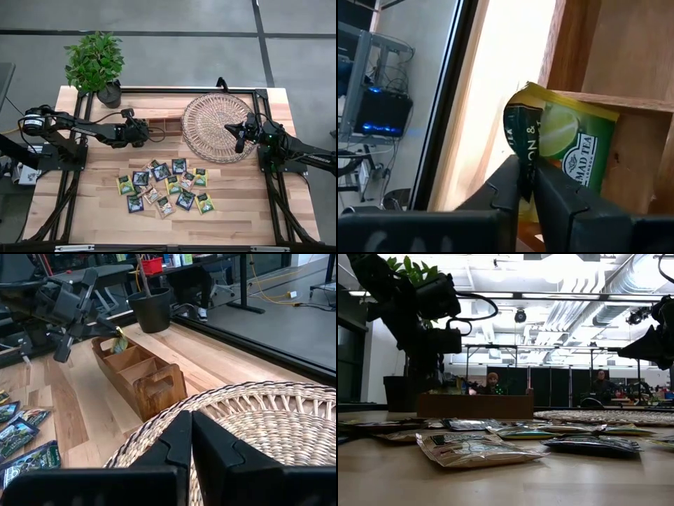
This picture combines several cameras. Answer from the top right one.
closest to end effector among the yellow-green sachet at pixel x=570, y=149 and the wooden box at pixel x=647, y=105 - The yellow-green sachet
